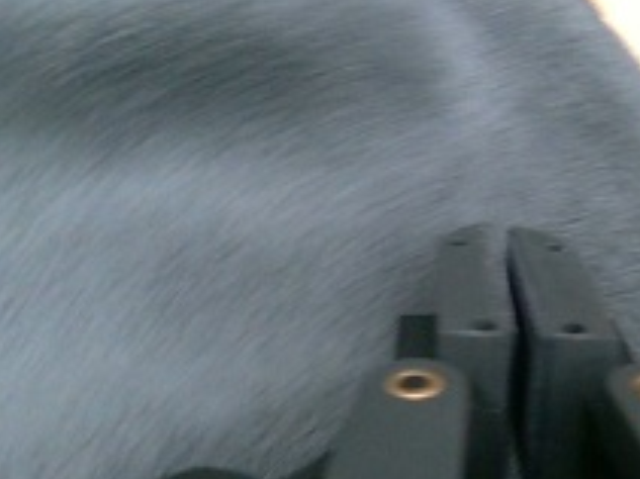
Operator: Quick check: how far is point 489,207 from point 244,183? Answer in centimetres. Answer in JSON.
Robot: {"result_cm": 4.6}
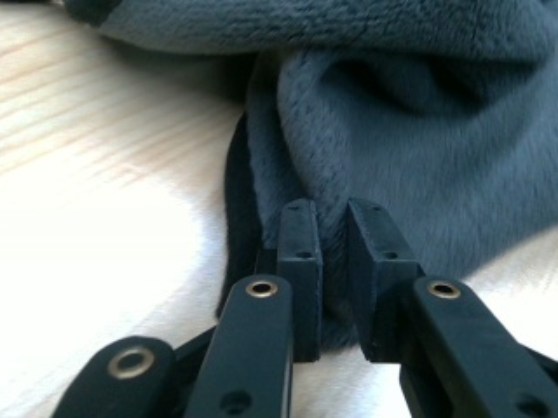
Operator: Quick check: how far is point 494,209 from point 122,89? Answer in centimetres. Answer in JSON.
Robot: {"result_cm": 14.3}
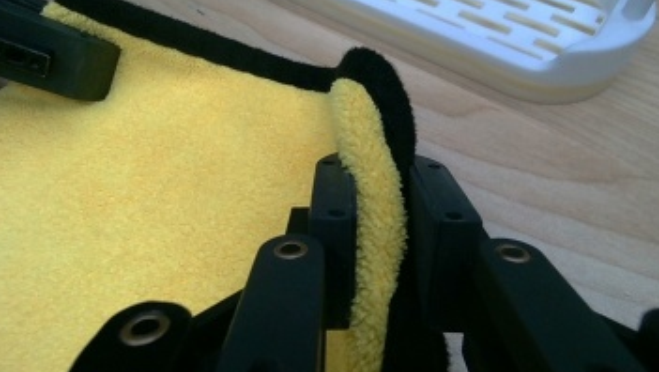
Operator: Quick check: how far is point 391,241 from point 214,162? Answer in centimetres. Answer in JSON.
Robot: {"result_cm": 6.2}
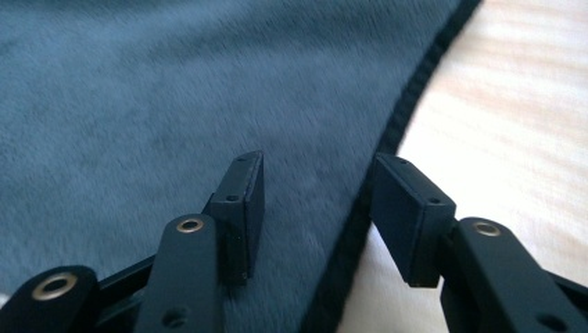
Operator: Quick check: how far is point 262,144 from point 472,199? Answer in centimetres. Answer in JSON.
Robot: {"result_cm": 9.0}
